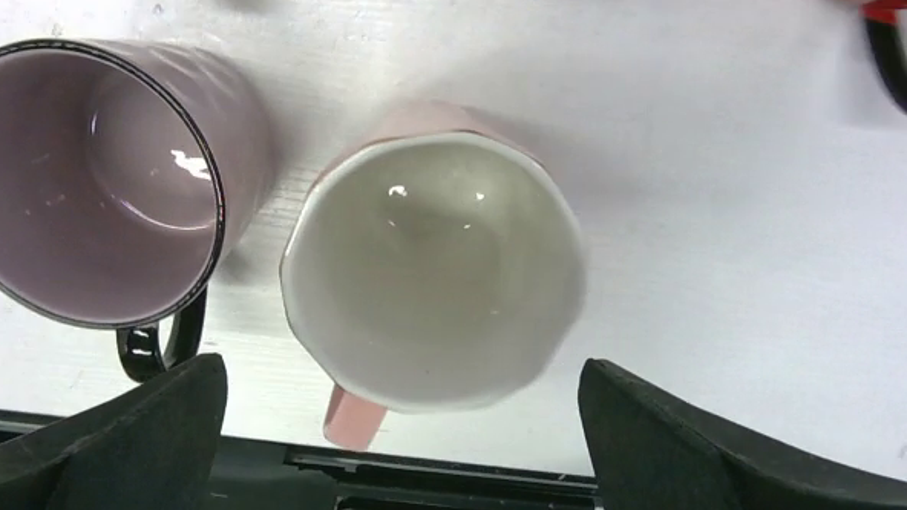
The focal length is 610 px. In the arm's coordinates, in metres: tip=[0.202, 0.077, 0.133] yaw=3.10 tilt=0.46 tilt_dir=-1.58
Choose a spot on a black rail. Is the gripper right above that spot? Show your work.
Black rail: pixel (448, 477)
Where the gripper would land: (415, 220)
Gap right in the picture ≈ 0.019 m
Gap up in the picture ≈ -0.147 m
Picture right, in the arm's axes = (cos(yaw), sin(yaw)) = (cos(3.10), sin(3.10)) = (-0.999, 0.042)
Picture up, in the arm's axes = (-sin(yaw), cos(yaw)) = (-0.042, -0.999)
Move = gap right · picture right + gap up · picture up = 0.019 · (-0.999, 0.042) + (-0.147) · (-0.042, -0.999) = (-0.013, 0.148) m
Target = tip + move = (0.202, 0.077) + (-0.013, 0.148) = (0.189, 0.225) m
Length of the move = √((-0.013)² + 0.148²) = 0.149 m
Lined up (within 0.02 m)? 0.149 ≥ 0.02, so no
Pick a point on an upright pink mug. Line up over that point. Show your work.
Upright pink mug: pixel (432, 270)
Where the gripper would land: (415, 220)
Gap right in the picture ≈ 0.009 m
Gap up in the picture ≈ -0.020 m
Picture right, in the arm's axes = (cos(yaw), sin(yaw)) = (cos(3.10), sin(3.10)) = (-0.999, 0.042)
Picture up, in the arm's axes = (-sin(yaw), cos(yaw)) = (-0.042, -0.999)
Move = gap right · picture right + gap up · picture up = 0.009 · (-0.999, 0.042) + (-0.020) · (-0.042, -0.999) = (-0.008, 0.020) m
Target = tip + move = (0.202, 0.077) + (-0.008, 0.020) = (0.194, 0.097) m
Length of the move = √((-0.008)² + 0.020²) = 0.022 m
Lined up before the move (within 0.02 m)? 0.022 ≥ 0.02, so no
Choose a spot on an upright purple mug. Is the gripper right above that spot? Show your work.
Upright purple mug: pixel (80, 178)
Where the gripper would land: (415, 220)
Gap right in the picture ≈ -0.134 m
Gap up in the picture ≈ 0.022 m
Picture right, in the arm's axes = (cos(yaw), sin(yaw)) = (cos(3.10), sin(3.10)) = (-0.999, 0.042)
Picture up, in the arm's axes = (-sin(yaw), cos(yaw)) = (-0.042, -0.999)
Move = gap right · picture right + gap up · picture up = -0.134 · (-0.999, 0.042) + 0.022 · (-0.042, -0.999) = (0.133, -0.028) m
Target = tip + move = (0.202, 0.077) + (0.133, -0.028) = (0.335, 0.049) m
Length of the move = √(0.133² + (-0.028)²) = 0.136 m
Lined up (within 0.02 m)? 0.136 ≥ 0.02, so no
